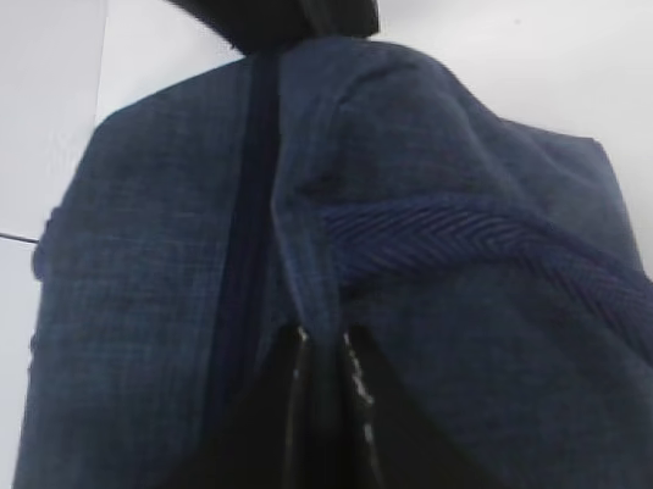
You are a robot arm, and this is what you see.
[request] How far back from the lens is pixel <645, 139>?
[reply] Its depth is about 0.242 m.
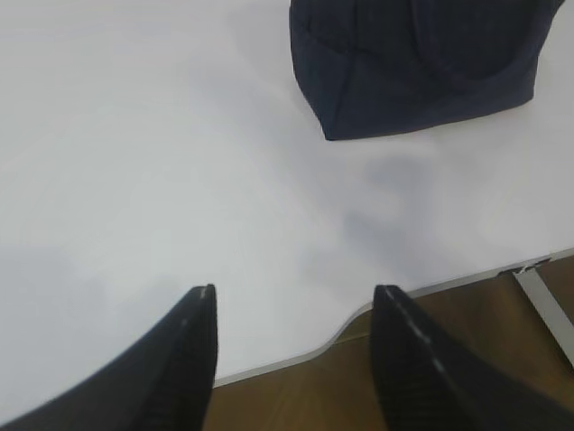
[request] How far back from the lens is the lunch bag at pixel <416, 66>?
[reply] Its depth is about 0.366 m.
